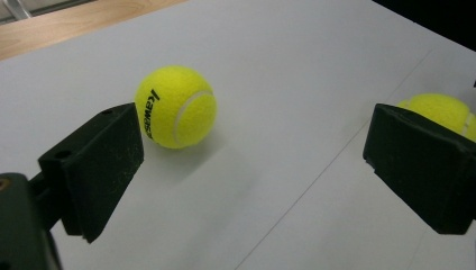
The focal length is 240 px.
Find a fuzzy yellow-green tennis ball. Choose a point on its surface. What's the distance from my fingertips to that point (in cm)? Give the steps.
Where the fingertips would meet: at (248, 124), depth ≈ 10.8 cm
Fuzzy yellow-green tennis ball: at (175, 104), depth ≈ 16.9 cm
Forward = object depth − fingertip depth = 16.9 − 10.8 = 6.1 cm
Right of the fingertips ≈ -4.8 cm
Down from the fingertips ≈ -1.7 cm
Distance = √(forward² + right² + down²) = √(6.1² + (-4.8)² + (-1.7)²) = 7.9 cm
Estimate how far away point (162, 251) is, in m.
0.166
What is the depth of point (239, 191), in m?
0.199
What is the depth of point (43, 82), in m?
0.238
